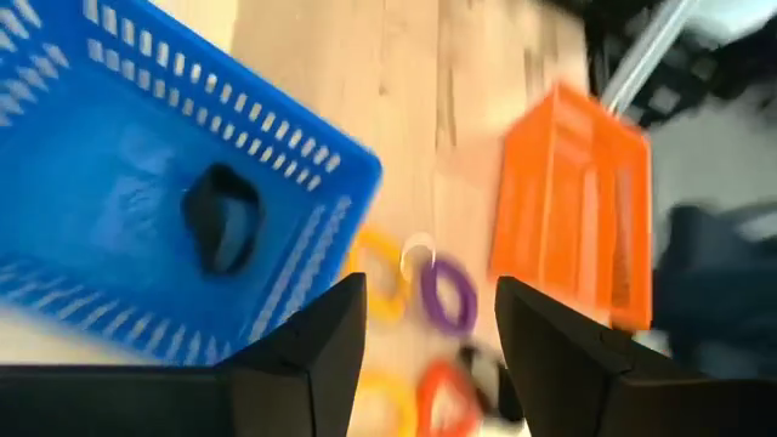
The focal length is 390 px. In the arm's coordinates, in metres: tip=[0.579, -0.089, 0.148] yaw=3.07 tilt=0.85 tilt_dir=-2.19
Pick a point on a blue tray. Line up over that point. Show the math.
Blue tray: pixel (134, 107)
Where the gripper would land: (281, 330)
Offset right in the picture ≈ -0.098 m
Offset up in the picture ≈ 0.119 m
Picture right, in the arm's axes = (cos(yaw), sin(yaw)) = (cos(3.07), sin(3.07)) = (-0.997, 0.072)
Picture up, in the arm's axes = (-sin(yaw), cos(yaw)) = (-0.072, -0.997)
Move = offset right · picture right + offset up · picture up = -0.098 · (-0.997, 0.072) + 0.119 · (-0.072, -0.997) = (0.089, -0.126) m
Target = tip + move = (0.579, -0.089) + (0.089, -0.126) = (0.668, -0.215) m
Distance to move = √(0.089² + (-0.126)²) = 0.154 m
Already lined up (within 0.02 m)? 0.154 ≥ 0.02, so no
